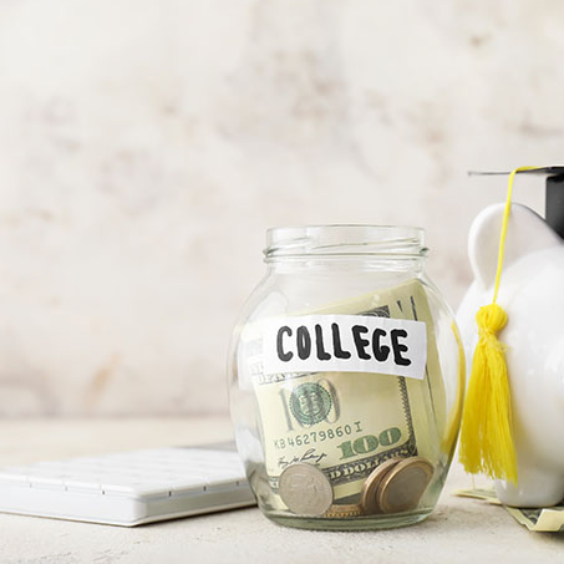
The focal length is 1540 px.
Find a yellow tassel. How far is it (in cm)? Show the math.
Pixel: (489, 385)
Endpoints: (484, 472), (512, 171)
Size in pixels = √((512 − 484)² + (472 − 171)²) = 302 px
Actual size ≈ 14.6 cm
Depth = focal length × actual size ÷ size in pixels = 1540 × 14.6 ÷ 302 = 74.5 cm
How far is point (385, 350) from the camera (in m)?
0.698
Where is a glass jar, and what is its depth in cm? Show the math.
Pixel: (346, 380)
Endpoints: (344, 225), (346, 527)
Size in pixels = √((346 − 344)² + (527 − 225)²) = 302 px
Actual size ≈ 13.8 cm
Depth = focal length × actual size ÷ size in pixels = 1540 × 13.8 ÷ 302 = 70.4 cm
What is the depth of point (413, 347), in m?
0.706
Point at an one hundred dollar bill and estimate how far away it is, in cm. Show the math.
Pixel: (350, 402)
Endpoints: (263, 450), (437, 355)
Size in pixels = √((437 − 263)² + (450 − 355)²) = 198 px
Actual size ≈ 8.9 cm
Depth = focal length × actual size ÷ size in pixels = 1540 × 8.9 ÷ 198 = 69.2 cm
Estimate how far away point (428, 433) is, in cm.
71.1
